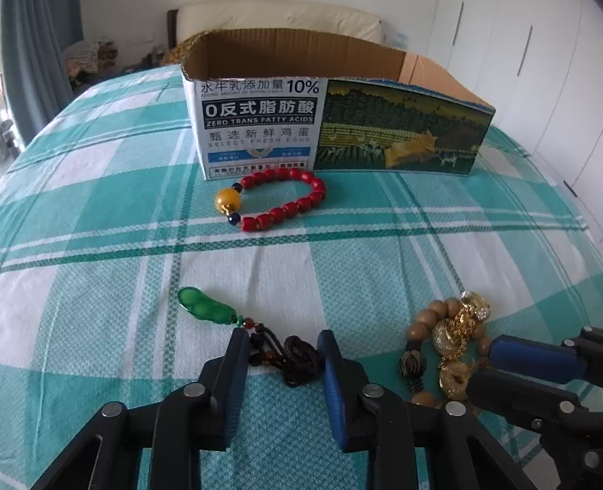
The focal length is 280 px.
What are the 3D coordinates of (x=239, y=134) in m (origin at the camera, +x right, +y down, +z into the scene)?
(-0.041, -0.077, 0.178)

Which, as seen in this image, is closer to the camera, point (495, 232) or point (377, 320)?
point (377, 320)

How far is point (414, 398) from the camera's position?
0.106 metres

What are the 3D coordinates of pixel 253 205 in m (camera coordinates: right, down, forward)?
(-0.032, -0.027, 0.185)

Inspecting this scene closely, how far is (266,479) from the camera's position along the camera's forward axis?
8.1 centimetres

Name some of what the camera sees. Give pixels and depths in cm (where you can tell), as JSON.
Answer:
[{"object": "green pendant", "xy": [206, 306], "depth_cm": 12.5}, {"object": "red bead bracelet", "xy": [279, 198]}, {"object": "open cardboard box", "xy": [395, 127], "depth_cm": 20.0}, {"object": "checked bedspread", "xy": [60, 285], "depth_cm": 12.3}]

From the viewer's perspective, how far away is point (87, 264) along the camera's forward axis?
0.137 m

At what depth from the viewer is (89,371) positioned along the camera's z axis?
0.316ft

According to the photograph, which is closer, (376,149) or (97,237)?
(97,237)

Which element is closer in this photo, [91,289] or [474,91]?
[91,289]

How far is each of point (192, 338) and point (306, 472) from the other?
0.081 metres

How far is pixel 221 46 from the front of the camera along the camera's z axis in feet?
0.869

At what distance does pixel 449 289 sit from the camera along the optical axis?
0.158 meters

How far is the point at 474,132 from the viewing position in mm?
216

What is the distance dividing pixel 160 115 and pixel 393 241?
0.300 meters

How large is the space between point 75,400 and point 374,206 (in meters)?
0.224

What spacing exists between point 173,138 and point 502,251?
0.322 metres

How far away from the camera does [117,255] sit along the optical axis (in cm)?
14.5
